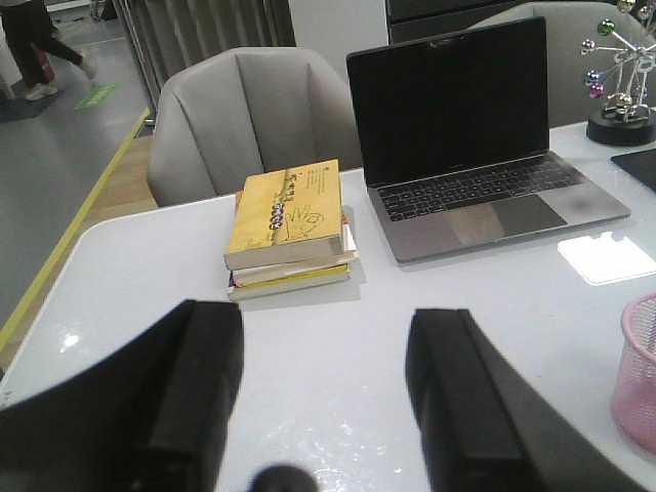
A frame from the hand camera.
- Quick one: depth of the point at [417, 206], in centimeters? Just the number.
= 72.8
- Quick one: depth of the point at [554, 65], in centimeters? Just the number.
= 103.6
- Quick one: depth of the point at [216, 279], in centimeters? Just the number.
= 67.2
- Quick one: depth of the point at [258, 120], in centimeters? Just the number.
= 112.5
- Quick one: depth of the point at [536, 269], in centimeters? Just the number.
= 58.6
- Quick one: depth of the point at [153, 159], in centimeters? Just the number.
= 101.0
